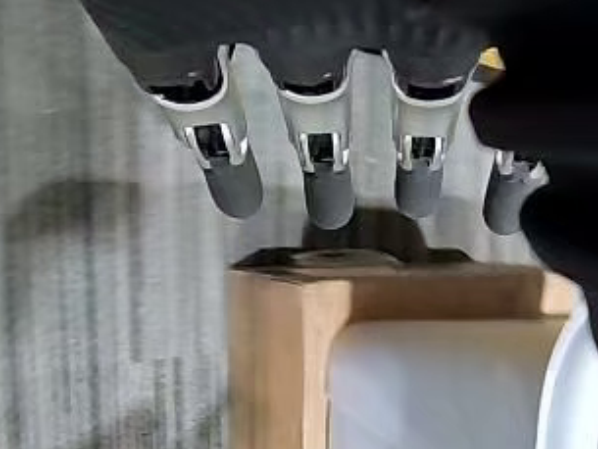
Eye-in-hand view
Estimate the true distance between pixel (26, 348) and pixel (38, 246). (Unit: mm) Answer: ~95 millimetres
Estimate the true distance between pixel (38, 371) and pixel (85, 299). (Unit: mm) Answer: ~80 millimetres
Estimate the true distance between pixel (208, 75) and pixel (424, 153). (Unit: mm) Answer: ~65 millimetres
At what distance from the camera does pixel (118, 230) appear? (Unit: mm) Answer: Depth: 621 millimetres.
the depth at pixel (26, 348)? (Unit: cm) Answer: I'd say 58.7 centimetres.
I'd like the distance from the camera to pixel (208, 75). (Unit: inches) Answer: 5.1 inches or so.
